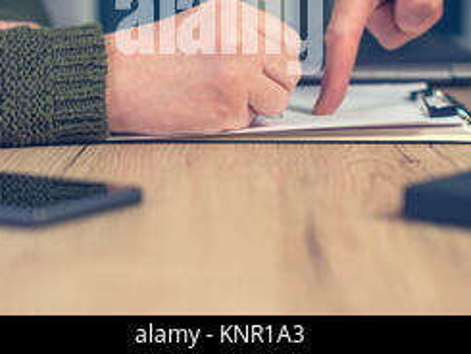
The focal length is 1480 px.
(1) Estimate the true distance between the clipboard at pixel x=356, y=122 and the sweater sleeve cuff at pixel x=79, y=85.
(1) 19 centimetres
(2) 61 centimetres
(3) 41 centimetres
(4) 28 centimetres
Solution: 1
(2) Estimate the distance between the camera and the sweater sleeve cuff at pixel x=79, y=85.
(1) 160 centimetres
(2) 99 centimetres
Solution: 2
